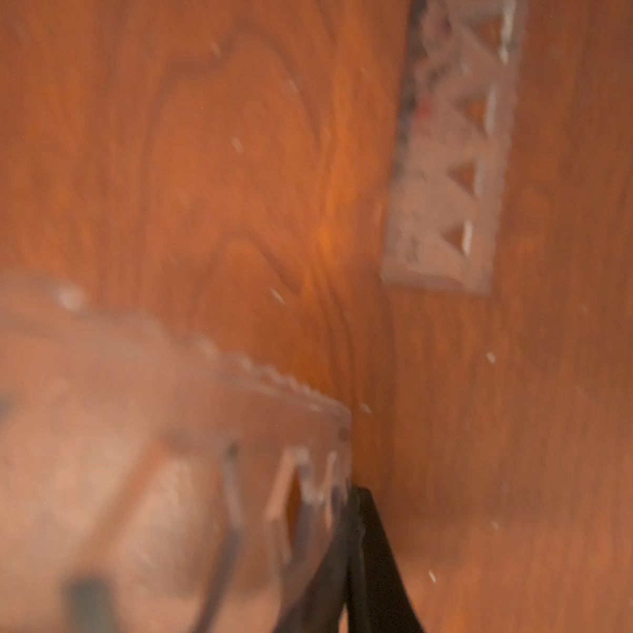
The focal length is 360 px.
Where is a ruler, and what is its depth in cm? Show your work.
Pixel: (466, 36)
Opposite edges: (397, 133), (508, 148)
Size in the image = √((508 − 397)² + (148 − 133)²) = 112 px
Real size ≈ 3.1 cm
Depth = focal length × real size / size in the image = 360 × 3.1 / 112 = 10.0 cm
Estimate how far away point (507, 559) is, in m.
0.110
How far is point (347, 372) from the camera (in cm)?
9.5
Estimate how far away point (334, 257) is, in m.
0.091
